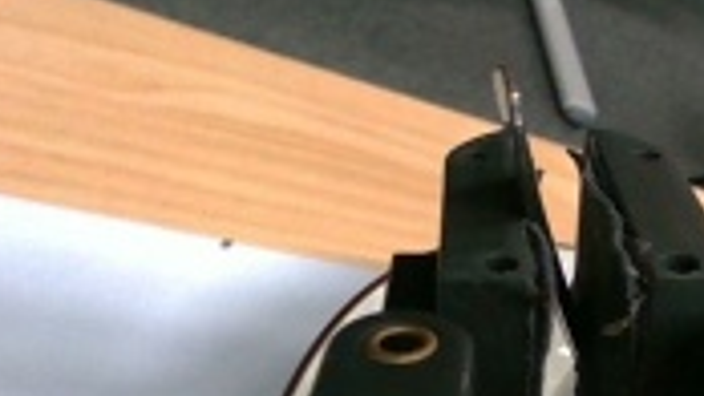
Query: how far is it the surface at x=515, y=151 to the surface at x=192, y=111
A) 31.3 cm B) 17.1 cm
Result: B
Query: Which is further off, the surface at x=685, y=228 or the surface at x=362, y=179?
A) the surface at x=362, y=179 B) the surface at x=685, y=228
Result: A
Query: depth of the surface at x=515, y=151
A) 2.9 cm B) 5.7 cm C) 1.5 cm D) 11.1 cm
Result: D
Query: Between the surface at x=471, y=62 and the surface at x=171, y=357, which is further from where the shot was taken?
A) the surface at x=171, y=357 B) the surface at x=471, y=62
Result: B
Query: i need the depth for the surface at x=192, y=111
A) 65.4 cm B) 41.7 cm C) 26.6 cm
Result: C
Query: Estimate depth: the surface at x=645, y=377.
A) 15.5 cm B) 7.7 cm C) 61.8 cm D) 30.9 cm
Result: B
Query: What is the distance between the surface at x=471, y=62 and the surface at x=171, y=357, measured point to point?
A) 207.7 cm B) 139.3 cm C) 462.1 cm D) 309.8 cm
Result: B
